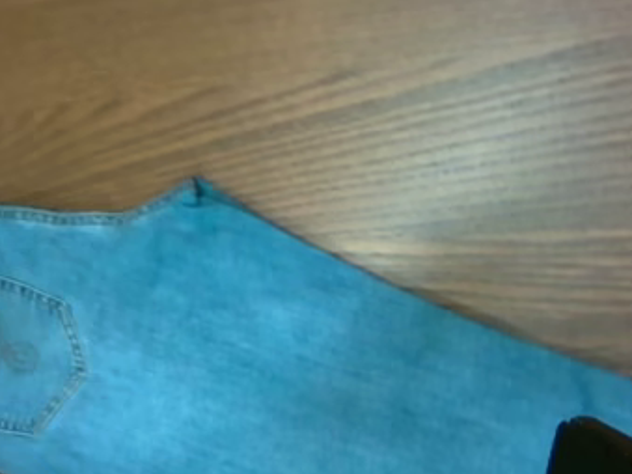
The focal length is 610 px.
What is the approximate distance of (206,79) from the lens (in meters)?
0.447

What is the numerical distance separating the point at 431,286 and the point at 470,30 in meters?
0.171

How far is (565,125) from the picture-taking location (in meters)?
0.394

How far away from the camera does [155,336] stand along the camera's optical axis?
0.454 m

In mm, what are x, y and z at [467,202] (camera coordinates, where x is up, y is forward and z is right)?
(23, 408, 99)

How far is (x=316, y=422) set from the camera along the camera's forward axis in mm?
431

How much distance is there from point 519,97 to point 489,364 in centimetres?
17.4

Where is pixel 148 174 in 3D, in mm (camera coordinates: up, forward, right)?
(48, 458, -130)

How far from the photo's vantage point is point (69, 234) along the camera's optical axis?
453mm

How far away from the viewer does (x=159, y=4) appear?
455mm

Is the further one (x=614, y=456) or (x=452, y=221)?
(x=452, y=221)

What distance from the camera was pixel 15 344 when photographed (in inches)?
18.45

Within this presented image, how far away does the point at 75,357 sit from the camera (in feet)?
1.522

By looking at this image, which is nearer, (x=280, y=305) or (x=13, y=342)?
(x=280, y=305)

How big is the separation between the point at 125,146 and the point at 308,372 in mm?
222

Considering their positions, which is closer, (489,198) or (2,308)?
(489,198)

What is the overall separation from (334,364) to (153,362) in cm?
13.9

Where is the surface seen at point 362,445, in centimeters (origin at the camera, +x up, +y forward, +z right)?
(-14.3, 42.4, 3.2)

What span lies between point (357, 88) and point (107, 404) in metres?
0.302

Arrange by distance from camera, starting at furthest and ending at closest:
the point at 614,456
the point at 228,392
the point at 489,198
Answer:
1. the point at 228,392
2. the point at 489,198
3. the point at 614,456

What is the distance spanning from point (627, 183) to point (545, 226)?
0.054 m

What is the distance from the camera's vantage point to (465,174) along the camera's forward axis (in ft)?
1.339

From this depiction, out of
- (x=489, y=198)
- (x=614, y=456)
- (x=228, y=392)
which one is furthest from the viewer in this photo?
(x=228, y=392)
